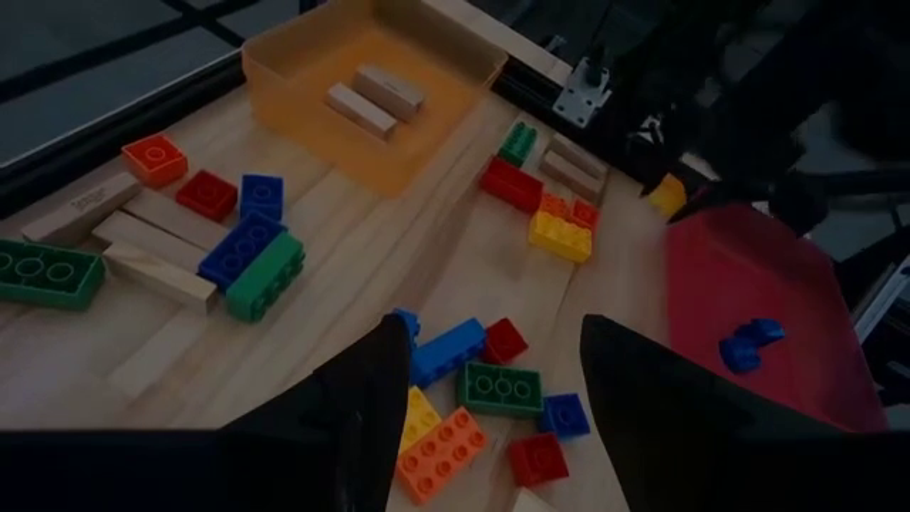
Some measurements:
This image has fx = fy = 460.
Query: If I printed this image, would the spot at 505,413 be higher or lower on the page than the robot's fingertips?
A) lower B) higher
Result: A
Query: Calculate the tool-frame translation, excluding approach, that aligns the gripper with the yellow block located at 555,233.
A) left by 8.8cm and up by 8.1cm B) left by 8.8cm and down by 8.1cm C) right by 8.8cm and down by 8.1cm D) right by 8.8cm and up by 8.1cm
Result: C
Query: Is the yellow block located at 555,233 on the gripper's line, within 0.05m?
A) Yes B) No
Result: B
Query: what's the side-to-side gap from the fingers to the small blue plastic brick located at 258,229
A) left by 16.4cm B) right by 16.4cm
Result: A
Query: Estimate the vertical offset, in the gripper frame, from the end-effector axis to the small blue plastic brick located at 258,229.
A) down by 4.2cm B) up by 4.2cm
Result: A
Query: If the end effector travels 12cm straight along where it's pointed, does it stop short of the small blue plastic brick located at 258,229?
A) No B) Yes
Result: B
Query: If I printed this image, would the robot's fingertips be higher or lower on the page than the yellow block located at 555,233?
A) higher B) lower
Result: B
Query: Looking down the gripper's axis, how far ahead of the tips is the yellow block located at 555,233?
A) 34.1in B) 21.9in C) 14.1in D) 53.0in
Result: C
